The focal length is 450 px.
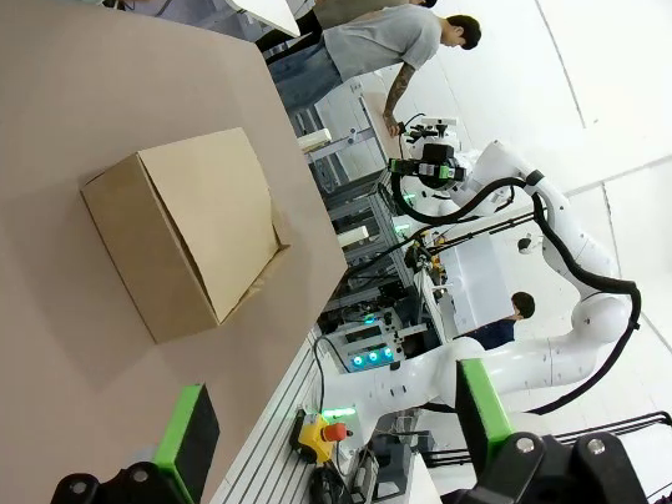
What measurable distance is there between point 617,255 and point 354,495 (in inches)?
160.68

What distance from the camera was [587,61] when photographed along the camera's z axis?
135.84 inches

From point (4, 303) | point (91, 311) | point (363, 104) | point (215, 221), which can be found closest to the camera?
point (4, 303)

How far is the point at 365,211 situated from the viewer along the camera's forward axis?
2.67m

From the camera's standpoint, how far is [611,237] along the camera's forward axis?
12.797 feet

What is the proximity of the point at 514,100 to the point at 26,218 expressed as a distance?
4179 millimetres

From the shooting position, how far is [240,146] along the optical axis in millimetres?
567

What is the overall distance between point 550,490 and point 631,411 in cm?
346.8

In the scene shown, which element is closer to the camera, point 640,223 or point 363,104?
point 363,104

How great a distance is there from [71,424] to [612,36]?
181.01 inches

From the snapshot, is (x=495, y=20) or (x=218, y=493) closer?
(x=218, y=493)

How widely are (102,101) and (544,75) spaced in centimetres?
411.1

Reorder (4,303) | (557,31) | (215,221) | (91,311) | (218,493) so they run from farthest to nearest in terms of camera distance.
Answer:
(557,31), (218,493), (215,221), (91,311), (4,303)

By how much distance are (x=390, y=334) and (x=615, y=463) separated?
2.82 metres

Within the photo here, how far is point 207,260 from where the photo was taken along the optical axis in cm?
42.5

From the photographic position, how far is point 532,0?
11.148ft

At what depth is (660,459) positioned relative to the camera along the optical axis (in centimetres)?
213.9

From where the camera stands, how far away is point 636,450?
90.09 inches

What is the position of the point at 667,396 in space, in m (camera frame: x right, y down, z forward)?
(2.442, 1.052, 2.557)

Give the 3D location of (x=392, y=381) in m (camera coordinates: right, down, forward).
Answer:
(0.124, 0.284, 0.961)

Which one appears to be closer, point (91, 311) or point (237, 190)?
point (91, 311)

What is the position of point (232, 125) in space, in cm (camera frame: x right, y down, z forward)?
(-17.8, -21.9, 74.5)

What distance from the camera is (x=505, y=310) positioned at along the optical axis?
2.57m
